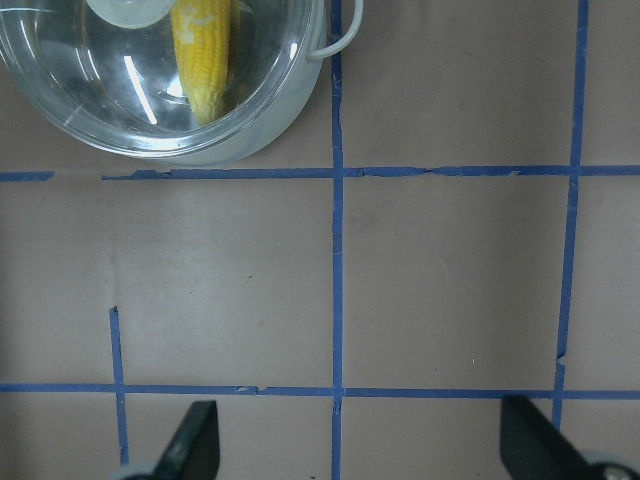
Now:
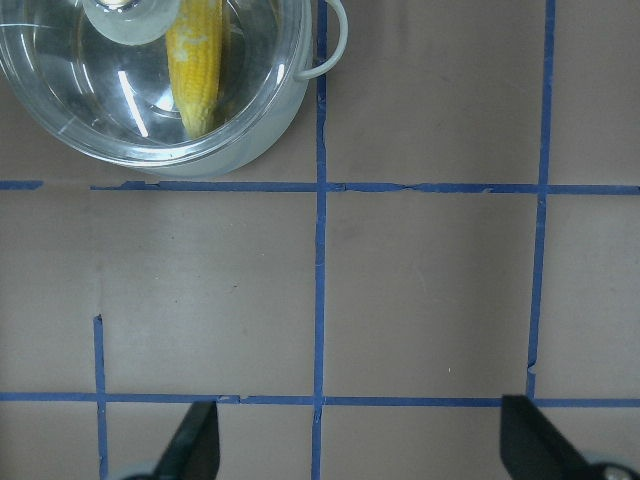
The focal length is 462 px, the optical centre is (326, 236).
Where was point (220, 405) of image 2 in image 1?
[234, 398]
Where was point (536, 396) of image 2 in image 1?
[565, 388]
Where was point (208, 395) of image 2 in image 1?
[225, 387]
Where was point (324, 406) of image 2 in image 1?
[344, 397]
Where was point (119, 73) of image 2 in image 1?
[125, 58]
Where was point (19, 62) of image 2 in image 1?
[19, 49]
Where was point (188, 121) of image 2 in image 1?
[196, 107]
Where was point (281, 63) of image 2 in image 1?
[292, 42]
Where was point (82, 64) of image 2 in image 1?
[87, 50]
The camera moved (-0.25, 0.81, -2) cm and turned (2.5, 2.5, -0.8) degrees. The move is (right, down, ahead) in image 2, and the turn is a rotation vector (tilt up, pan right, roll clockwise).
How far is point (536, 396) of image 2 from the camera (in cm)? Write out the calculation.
Match in image 1: (565, 388)
Lens distortion: small
Corrected for the turn = (565, 388) rotated by (-2.5, -2.5, 0.8) degrees = (541, 410)
Disparity in y = 410 - 396 = 14 px
Pixels from centre = 410 - 236 = 174 px
Depth = (focal length · move down - pixels from centre · move ahead) / disparity = (462 · 0.81 - 174 · (-2)) / 14 = (374.22 - (-348)) / 14 = 722.22 / 14 = 51.6 cm
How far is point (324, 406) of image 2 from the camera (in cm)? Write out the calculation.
Match in image 1: (344, 397)
Lens distortion: small
Corrected for the turn = (344, 397) rotated by (-2.5, -2.5, 0.8) degrees = (322, 420)
Disparity in y = 420 - 406 = 14 px
Pixels from centre = 420 - 236 = 184 px
Depth = (focal length · move down - pixels from centre · move ahead) / disparity = (462 · 0.81 - 184 · (-2)) / 14 = (374.22 - (-368)) / 14 = 742.22 / 14 = 53.0 cm
